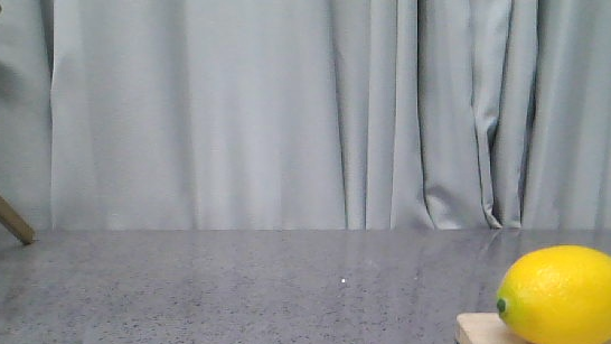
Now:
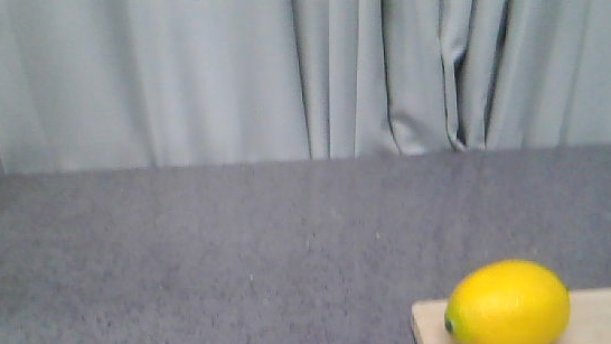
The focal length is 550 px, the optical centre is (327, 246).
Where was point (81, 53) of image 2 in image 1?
[142, 115]
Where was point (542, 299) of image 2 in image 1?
[603, 276]
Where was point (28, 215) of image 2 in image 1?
[68, 253]
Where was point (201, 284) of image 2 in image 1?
[233, 303]
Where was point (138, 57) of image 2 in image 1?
[193, 124]
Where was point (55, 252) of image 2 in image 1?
[89, 277]
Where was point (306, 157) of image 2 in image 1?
[342, 227]
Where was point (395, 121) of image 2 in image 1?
[430, 197]
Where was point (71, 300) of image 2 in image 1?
[98, 309]
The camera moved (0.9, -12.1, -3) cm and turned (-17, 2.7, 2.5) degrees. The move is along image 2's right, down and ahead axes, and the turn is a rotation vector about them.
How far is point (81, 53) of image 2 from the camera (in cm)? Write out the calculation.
Same point in image 1: (142, 115)
Lens distortion: small
Without the rotation = (142, 115) rotated by (17, -2.7, -2.5) degrees = (77, -71)
Parallax in y = -71 − 53 = -124 px
Pixels from centre = -71 − 246 = -317 px
Depth = (focal length × move down − pixels from centre × move ahead) ÷ parallax = (550 × (-12.1) − (-317) × (-3)) ÷ (-124) = (-6655 − 951) ÷ (-124) = -7606 ÷ (-124) = 61.3 cm
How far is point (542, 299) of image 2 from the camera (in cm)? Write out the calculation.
Same point in image 1: (603, 276)
Lens distortion: small
Without the rotation = (603, 276) rotated by (17, -2.7, -2.5) degrees = (577, 99)
Parallax in y = 99 − 299 = -200 px
Pixels from centre = 99 − 246 = -147 px
Depth = (focal length × move down − pixels from centre × move ahead) ÷ parallax = (550 × (-12.1) − (-147) × (-3)) ÷ (-200) = (-6655 − 441) ÷ (-200) = -7096 ÷ (-200) = 35.5 cm
